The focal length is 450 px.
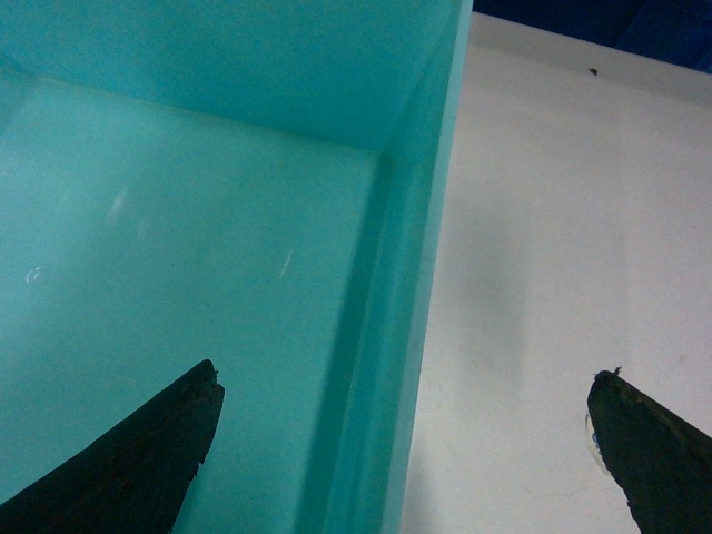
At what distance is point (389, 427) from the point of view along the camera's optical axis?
0.313 feet

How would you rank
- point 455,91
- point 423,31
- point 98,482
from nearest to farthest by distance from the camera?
point 98,482 → point 455,91 → point 423,31

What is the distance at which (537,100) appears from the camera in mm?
279

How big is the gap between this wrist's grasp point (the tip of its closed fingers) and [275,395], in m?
0.101

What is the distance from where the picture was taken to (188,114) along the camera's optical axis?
24.0cm

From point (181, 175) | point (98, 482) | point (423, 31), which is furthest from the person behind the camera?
point (181, 175)

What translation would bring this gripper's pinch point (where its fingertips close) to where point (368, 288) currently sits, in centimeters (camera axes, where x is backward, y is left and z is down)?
(-10.9, 0.7, -1.7)

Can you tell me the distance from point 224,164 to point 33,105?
104mm

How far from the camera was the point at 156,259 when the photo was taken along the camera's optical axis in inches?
8.11

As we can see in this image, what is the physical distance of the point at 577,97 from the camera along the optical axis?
0.937ft

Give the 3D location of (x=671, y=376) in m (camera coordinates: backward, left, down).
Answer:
(-0.212, -0.147, 0.048)

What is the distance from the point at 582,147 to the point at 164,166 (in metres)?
0.237

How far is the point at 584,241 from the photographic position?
238mm

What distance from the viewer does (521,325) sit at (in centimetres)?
21.2

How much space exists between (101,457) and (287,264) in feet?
0.479

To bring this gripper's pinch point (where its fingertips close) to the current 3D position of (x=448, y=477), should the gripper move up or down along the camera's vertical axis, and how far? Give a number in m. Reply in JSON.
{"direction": "down", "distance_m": 0.059}

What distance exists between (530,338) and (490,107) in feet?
0.477

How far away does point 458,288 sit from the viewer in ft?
0.709

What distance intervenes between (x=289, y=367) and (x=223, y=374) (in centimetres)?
2.8

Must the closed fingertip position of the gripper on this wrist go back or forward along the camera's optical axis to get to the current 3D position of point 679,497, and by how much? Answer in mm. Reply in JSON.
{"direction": "back", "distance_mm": 25}

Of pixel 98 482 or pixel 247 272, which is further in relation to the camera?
pixel 247 272

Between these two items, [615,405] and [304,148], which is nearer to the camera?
[615,405]

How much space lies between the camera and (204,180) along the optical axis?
8.85 inches

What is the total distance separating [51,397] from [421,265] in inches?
6.49

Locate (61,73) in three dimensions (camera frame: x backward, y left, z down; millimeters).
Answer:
(-236, 160, -107)

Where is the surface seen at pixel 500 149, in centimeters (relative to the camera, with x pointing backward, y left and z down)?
(-25.7, -7.8, -7.3)

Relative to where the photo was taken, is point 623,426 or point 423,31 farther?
point 423,31
